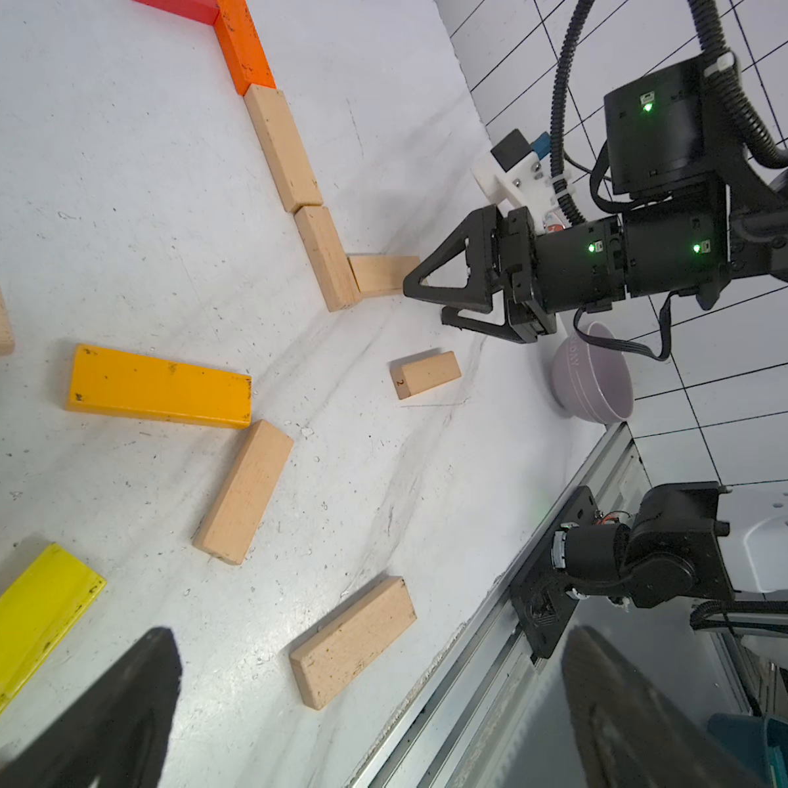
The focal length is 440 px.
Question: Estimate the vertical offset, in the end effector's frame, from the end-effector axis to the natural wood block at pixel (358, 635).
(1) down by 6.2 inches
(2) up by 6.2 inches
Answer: 1

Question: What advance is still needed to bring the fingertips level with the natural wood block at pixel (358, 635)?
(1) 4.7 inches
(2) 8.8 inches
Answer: 1

